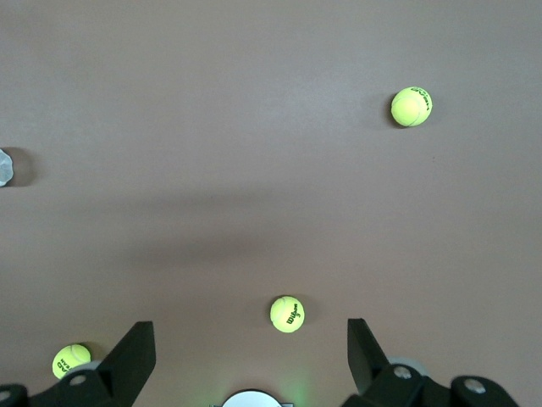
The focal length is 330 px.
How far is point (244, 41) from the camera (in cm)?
58.8
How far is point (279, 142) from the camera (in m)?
0.623
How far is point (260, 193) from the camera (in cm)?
64.2
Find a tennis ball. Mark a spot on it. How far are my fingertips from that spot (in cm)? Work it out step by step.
Where the fingertips would meet: at (251, 324), depth ≈ 16.4 cm
Tennis ball: at (411, 103), depth ≈ 55.3 cm
Forward = object depth - fingertip depth = 55.3 - 16.4 = 38.9 cm
Right of the fingertips ≈ 24.5 cm
Down from the fingertips ≈ -23.1 cm
Straight-line distance = √(forward² + right² + down²) = √(38.9² + 24.5² + (-23.1)²) = 51.4 cm
